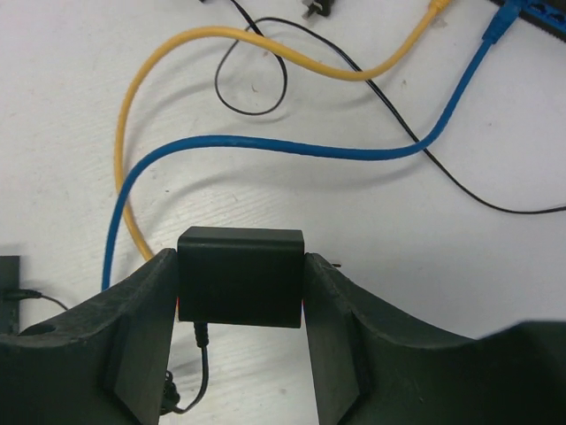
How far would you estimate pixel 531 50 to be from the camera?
0.968 ft

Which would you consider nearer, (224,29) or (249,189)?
(224,29)

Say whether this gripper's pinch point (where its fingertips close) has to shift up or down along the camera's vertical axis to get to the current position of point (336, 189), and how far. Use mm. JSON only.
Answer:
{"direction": "up", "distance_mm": 35}

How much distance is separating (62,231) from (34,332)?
0.246 metres

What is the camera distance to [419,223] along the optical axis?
28.4 cm

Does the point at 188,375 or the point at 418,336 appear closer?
the point at 418,336

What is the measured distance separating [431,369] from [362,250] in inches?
9.26

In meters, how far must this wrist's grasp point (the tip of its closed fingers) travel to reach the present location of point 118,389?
0.081

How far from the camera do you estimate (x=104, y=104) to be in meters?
0.292

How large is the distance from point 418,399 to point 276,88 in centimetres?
26.7

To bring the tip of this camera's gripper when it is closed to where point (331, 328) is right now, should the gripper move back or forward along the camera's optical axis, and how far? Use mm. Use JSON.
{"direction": "back", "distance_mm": 54}

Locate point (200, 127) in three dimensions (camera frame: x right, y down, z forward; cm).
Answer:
(-6.4, -6.6, 29.0)

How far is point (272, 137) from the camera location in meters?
0.289

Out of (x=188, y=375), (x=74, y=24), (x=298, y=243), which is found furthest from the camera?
(x=74, y=24)

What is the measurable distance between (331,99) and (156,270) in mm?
218

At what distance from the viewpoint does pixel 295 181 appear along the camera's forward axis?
286mm

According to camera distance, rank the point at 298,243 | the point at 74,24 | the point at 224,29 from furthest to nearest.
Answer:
the point at 74,24 > the point at 224,29 > the point at 298,243

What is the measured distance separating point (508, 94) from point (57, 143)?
1.128 ft

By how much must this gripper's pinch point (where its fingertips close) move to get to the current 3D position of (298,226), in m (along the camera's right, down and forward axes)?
(0.028, -0.008, 0.135)

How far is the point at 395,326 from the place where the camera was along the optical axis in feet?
0.256

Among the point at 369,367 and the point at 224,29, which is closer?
the point at 369,367

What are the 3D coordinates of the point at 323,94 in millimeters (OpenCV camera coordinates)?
(30, -89, 292)

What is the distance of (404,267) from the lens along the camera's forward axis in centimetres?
28.1

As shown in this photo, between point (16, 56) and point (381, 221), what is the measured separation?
1.055ft

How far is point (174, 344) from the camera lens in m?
0.275

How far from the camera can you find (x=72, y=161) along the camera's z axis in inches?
11.33

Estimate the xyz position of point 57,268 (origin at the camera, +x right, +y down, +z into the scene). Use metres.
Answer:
(-0.173, 0.043, 0.280)
